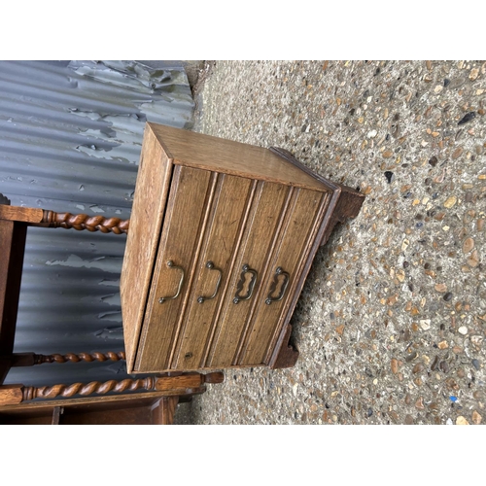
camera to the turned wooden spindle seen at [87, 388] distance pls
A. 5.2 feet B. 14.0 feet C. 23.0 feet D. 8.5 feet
A. 5.2 feet
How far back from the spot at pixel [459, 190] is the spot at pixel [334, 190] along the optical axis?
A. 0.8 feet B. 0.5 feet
B. 0.5 feet
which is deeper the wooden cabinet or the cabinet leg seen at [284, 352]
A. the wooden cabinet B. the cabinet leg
B. the cabinet leg
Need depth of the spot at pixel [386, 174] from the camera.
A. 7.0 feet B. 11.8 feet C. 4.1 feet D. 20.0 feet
C. 4.1 feet
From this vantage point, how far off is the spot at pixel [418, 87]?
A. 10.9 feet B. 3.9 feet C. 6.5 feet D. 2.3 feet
B. 3.9 feet
